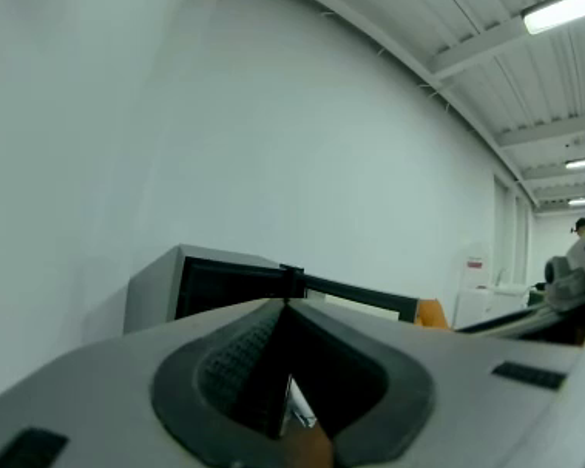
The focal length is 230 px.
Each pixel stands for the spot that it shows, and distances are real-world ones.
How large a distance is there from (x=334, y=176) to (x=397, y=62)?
1.49 m

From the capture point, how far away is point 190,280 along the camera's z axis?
0.63m

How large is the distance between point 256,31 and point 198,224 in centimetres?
115.5

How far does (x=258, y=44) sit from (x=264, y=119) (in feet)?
1.63

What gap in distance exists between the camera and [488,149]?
9.015ft

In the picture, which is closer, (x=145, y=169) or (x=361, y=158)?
(x=145, y=169)

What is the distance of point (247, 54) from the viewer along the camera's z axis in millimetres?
1002

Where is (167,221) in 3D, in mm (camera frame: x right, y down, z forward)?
(-498, -34, 865)

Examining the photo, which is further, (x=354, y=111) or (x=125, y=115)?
(x=354, y=111)

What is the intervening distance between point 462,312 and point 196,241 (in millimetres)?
2424

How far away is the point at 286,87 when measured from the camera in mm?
1123

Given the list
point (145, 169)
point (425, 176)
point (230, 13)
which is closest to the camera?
point (145, 169)

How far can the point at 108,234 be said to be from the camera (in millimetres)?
719

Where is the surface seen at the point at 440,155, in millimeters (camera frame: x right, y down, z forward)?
(1436, -691, 1946)

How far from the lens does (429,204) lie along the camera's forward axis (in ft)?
5.96

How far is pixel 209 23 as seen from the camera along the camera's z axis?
87.8 centimetres

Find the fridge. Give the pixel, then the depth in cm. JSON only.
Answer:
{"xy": [224, 283], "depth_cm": 70.6}

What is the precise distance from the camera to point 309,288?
2.417 ft
